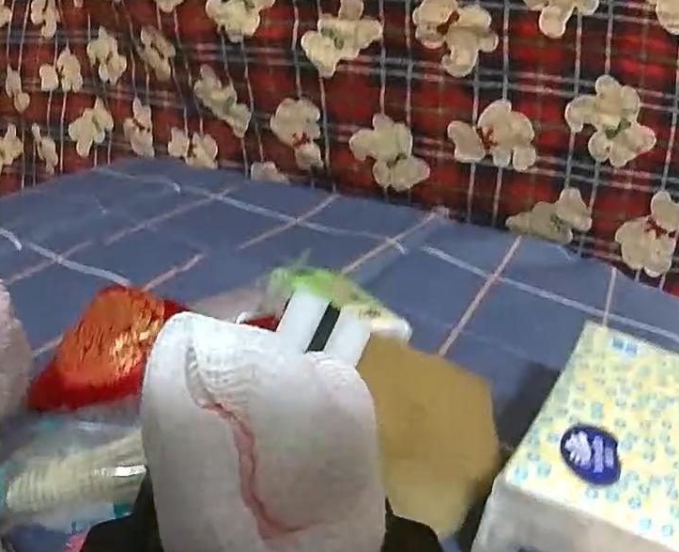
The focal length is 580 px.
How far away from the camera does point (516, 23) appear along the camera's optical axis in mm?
418

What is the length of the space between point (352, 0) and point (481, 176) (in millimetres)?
189

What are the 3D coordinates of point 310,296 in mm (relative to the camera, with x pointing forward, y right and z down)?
(181, -9, 6)

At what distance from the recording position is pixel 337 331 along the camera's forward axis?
177 mm

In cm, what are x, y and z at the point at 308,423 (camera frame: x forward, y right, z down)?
(8.9, -0.5, 2.3)

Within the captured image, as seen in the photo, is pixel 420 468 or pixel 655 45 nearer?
pixel 420 468

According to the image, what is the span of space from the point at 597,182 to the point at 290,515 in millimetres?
444

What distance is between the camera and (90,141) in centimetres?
71.7

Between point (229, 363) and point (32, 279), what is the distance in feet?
1.060

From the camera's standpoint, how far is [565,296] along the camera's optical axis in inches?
15.99

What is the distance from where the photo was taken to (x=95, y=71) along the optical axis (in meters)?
0.671

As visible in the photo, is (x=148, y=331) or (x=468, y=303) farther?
(x=468, y=303)

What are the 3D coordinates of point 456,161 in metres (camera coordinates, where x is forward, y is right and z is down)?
(0.496, 0.105, -0.101)

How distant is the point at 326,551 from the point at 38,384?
0.210 metres

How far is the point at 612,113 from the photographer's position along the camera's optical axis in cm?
41.6

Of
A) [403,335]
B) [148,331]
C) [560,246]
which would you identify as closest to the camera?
[148,331]

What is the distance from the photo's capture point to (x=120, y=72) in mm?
649

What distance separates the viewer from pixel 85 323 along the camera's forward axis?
0.250 meters

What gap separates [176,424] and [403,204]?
1.549 feet

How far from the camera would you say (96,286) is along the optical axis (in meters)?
0.352

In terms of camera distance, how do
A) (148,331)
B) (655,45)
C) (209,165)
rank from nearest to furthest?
(148,331), (655,45), (209,165)

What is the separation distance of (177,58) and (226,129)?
97 mm

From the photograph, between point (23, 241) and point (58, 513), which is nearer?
point (58, 513)
